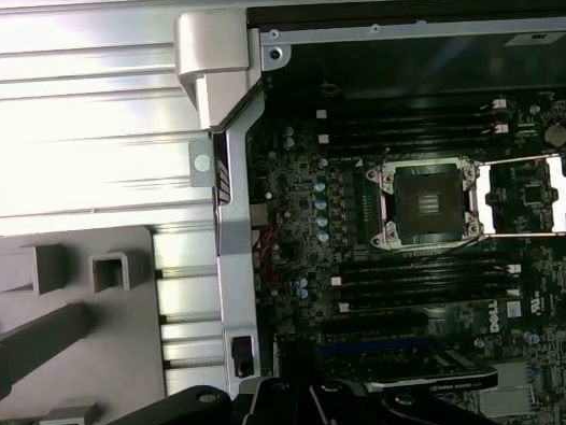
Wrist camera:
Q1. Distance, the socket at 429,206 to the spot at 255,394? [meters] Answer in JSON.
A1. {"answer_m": 0.286}

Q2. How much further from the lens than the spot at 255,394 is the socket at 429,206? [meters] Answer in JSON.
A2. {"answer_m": 0.249}

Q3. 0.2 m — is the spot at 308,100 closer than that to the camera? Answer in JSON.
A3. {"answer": false}

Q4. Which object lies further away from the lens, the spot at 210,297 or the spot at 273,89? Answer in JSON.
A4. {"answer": "spot at 210,297"}

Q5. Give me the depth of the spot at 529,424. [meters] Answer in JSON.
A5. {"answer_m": 0.367}

